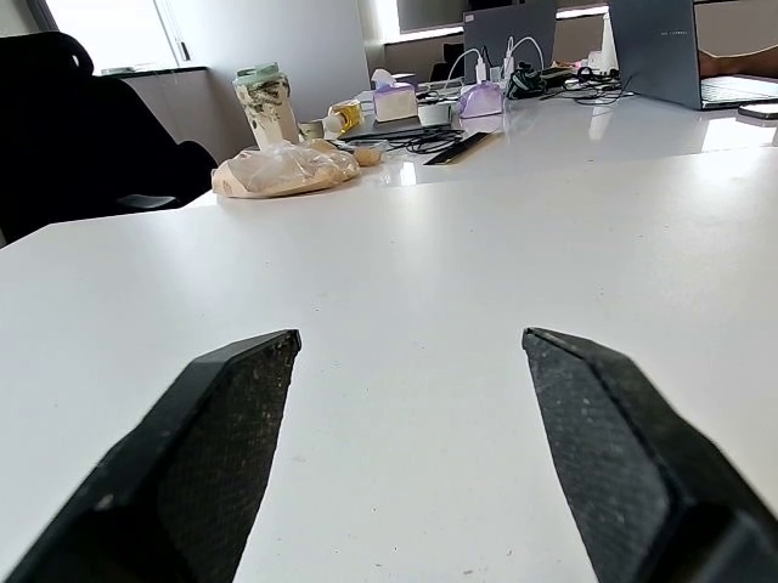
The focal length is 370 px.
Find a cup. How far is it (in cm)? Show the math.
Position in the image: (265, 102)
Edge pixels: (245, 112), (290, 101)
Apparent size = √((290 - 245)² + (112 - 101)²) = 46 px
True size ≈ 7.4 cm
Distance = focal length · true size / apparent size = 370 · 7.4 / 46 = 59.5 cm
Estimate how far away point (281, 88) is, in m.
0.60
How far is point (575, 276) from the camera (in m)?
0.27
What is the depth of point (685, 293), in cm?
23.9
